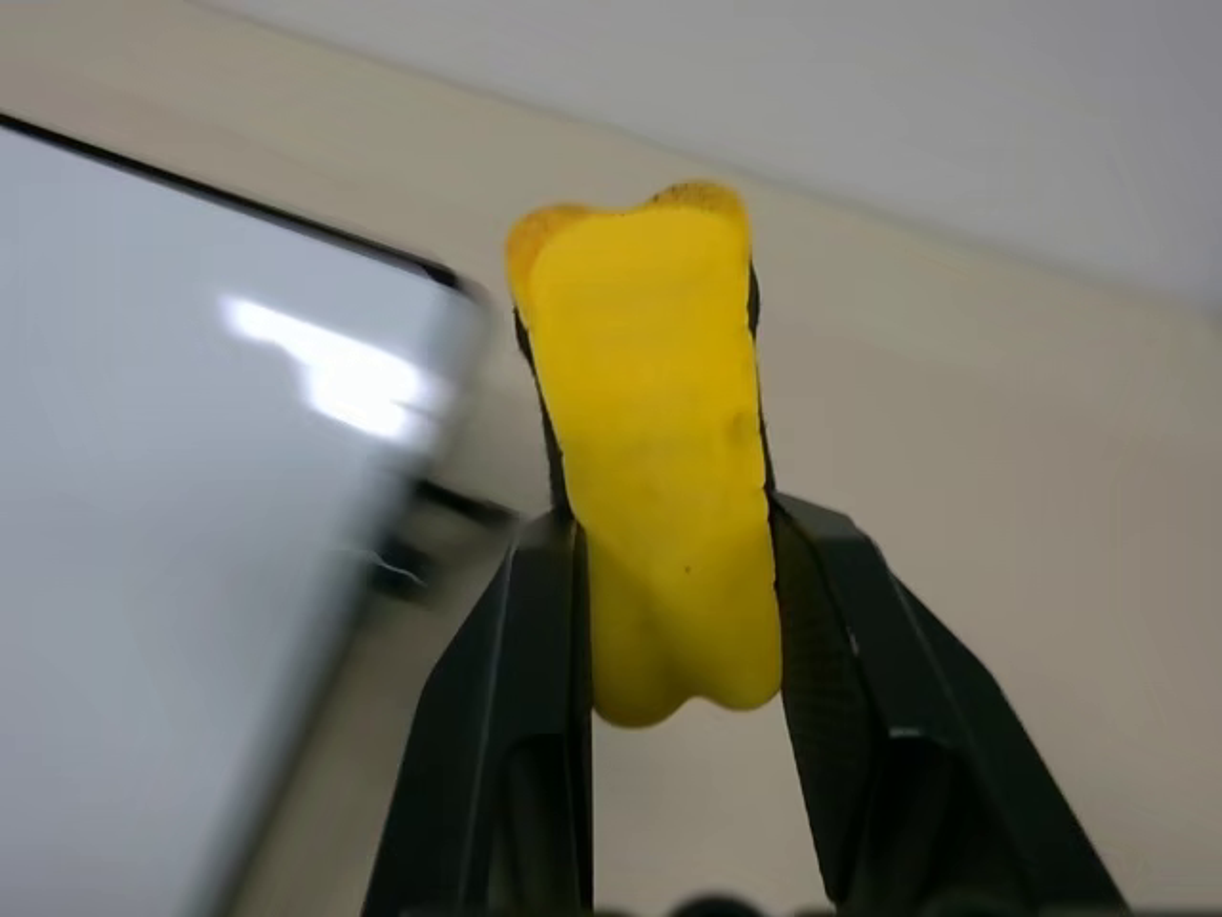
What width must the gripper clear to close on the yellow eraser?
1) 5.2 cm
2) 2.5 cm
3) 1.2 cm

2)

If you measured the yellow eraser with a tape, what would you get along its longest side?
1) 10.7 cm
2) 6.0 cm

2)

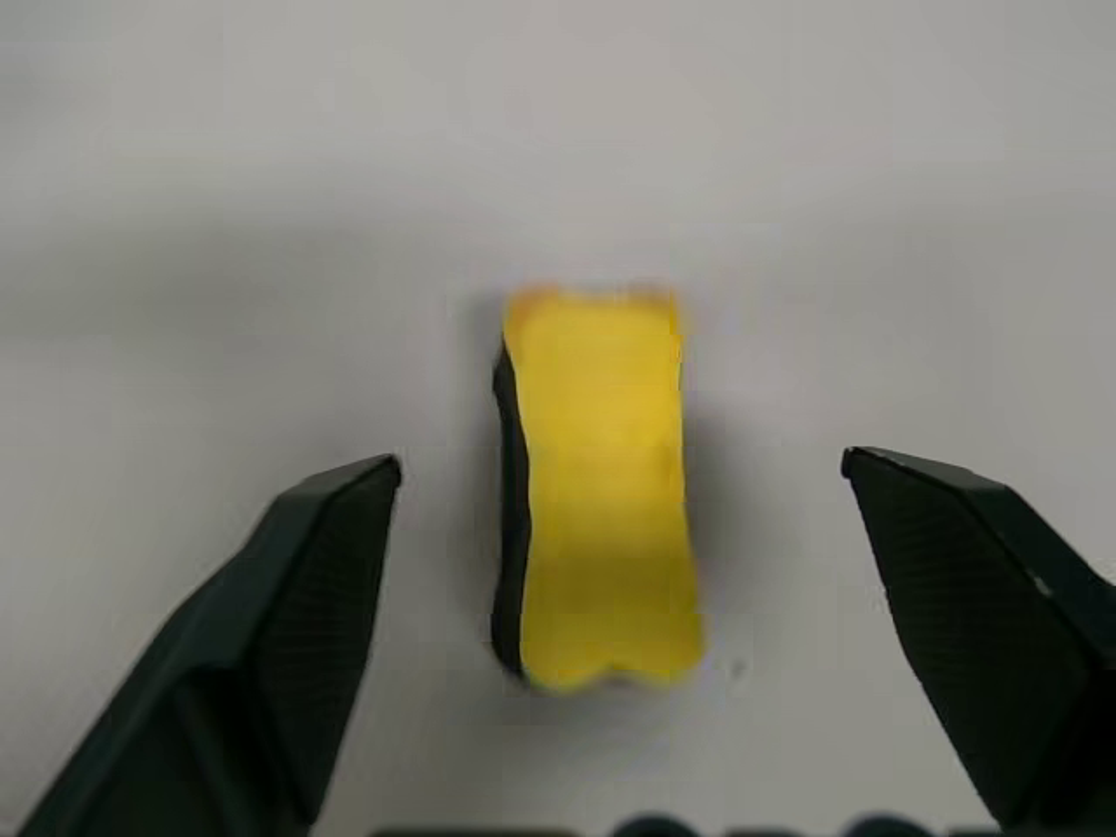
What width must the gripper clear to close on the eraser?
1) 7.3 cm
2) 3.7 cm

2)

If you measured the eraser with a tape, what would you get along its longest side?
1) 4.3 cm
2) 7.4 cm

2)

